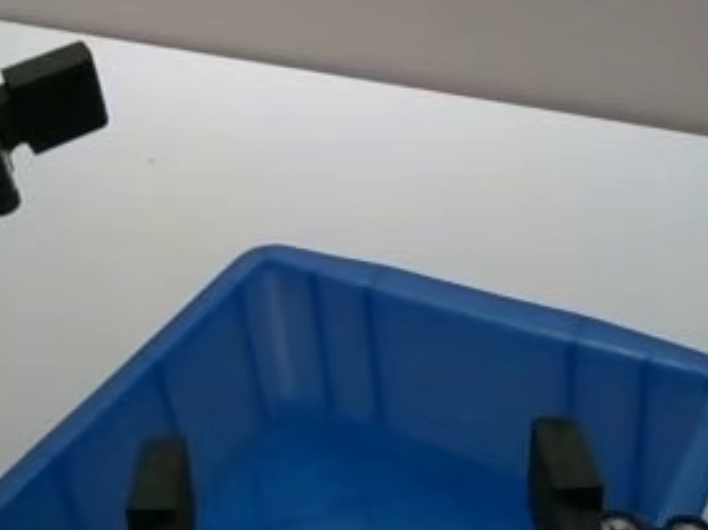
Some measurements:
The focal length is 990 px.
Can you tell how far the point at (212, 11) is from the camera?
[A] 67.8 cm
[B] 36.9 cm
[A]
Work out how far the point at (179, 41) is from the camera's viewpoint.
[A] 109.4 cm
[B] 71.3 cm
[B]
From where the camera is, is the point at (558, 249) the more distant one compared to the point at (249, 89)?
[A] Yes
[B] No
[B]
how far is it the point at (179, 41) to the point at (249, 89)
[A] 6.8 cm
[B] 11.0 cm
[B]
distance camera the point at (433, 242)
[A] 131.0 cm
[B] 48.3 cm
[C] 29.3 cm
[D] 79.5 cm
[B]
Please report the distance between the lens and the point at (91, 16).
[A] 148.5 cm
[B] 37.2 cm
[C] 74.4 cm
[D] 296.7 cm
[C]
